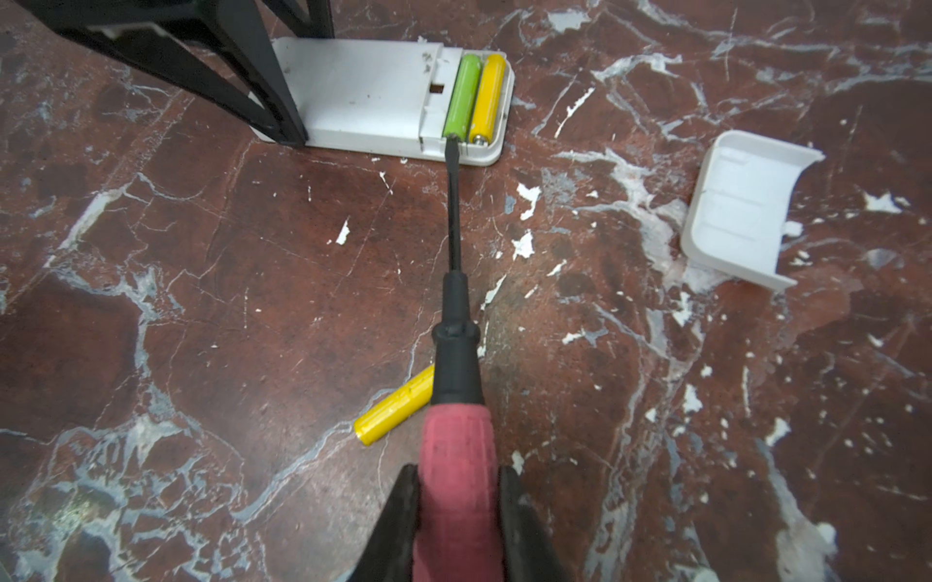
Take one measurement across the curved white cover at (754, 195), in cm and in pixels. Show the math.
Physical span ≈ 5.8 cm
Edge pixels: (734, 276), (769, 137)
Span in the image = √((769 - 734)² + (276 - 137)²) = 143 px
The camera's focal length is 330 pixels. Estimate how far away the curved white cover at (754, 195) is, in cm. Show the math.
Distance = focal length × physical span / span in the image = 330 × 5.8 / 143 = 13.4 cm
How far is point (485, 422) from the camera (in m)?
0.09
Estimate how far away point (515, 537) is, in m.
0.07
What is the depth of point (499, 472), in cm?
8.7
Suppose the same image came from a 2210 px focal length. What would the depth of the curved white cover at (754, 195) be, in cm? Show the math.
Distance = focal length × physical span / span in the image = 2210 × 5.8 / 143 = 89.6 cm
